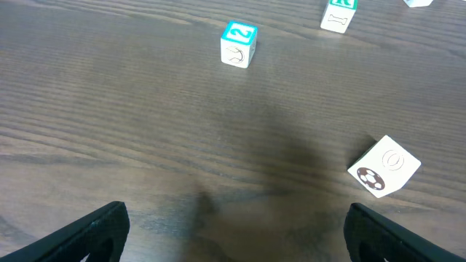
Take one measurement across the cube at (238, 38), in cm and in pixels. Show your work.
Actual size: about 4.0 cm
Opposite edges: (233, 64), (242, 23)
Size in the image = sqrt((242 - 233)^2 + (64 - 23)^2) = 42 px
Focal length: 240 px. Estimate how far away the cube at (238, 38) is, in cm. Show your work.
Depth = focal length * actual size / size in the image = 240 * 4.0 / 42 = 22.9 cm
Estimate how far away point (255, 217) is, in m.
0.175
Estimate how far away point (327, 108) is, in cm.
22.5
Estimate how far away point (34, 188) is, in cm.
18.1
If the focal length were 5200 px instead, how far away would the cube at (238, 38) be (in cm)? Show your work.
Depth = focal length * actual size / size in the image = 5200 * 4.0 / 42 = 495.2 cm
